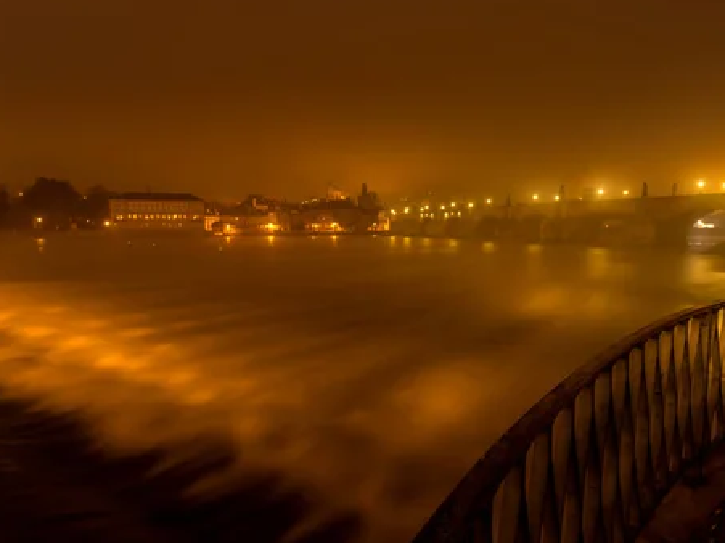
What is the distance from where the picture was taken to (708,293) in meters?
30.7

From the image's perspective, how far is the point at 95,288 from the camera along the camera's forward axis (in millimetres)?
33627

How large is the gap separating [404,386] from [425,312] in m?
11.4

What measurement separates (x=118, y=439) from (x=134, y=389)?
3193 mm

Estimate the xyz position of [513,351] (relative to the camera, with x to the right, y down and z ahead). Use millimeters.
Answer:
(4263, 2244, 16806)

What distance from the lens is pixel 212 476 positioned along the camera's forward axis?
8.76 metres

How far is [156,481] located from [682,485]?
22.0ft

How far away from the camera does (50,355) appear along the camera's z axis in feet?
56.3

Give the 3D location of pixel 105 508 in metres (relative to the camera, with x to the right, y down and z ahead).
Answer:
(-3.17, 2.94, 7.85)

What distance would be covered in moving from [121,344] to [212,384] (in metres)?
6.05

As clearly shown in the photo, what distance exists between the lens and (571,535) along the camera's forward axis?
3678 mm

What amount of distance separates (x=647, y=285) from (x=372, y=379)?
26.7 meters

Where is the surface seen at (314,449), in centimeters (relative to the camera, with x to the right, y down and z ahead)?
(-74, 279, 966)

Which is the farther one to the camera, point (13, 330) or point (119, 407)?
point (13, 330)

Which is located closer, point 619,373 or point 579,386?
point 579,386

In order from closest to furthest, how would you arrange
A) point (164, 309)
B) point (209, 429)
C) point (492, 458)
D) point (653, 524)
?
point (492, 458) < point (653, 524) < point (209, 429) < point (164, 309)

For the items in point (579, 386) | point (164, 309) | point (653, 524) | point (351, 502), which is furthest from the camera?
point (164, 309)

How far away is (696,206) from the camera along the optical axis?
70.5 metres

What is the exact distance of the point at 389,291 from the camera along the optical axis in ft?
105

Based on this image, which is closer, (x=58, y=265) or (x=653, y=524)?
(x=653, y=524)

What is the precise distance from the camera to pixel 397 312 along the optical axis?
24.5m

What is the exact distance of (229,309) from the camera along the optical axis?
2580 centimetres

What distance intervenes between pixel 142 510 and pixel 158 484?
2.67ft
